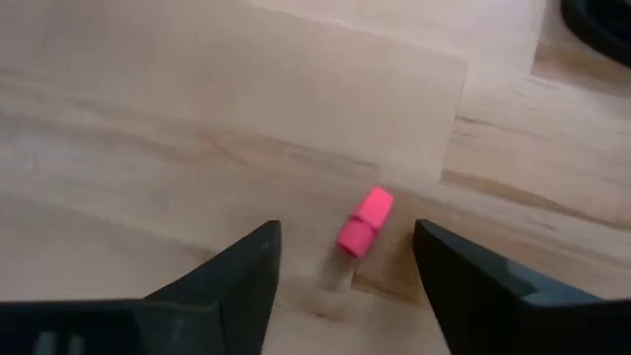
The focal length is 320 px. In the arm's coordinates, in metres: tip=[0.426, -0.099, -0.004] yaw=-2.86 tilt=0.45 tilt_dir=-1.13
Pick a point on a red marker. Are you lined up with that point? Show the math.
Red marker: pixel (365, 223)
Going straight down, the gripper lands at: (352, 231)
Gap right in the picture ~ 0.004 m
Gap up in the picture ~ 0.003 m
Picture right, in the arm's axes = (cos(yaw), sin(yaw)) = (cos(-2.86), sin(-2.86)) = (-0.961, -0.278)
Picture up, in the arm's axes = (-sin(yaw), cos(yaw)) = (0.278, -0.961)
Move = gap right * picture right + gap up * picture up = 0.004 * (-0.961, -0.278) + 0.003 * (0.278, -0.961) = (-0.003, -0.004) m
New position = tip + move = (0.426, -0.099) + (-0.003, -0.004) = (0.423, -0.103) m
Length of the move = sqrt((-0.003)**2 + (-0.004)**2) = 0.005 m
Lined up (within 0.02 m)? 0.005 < 0.02, so yes
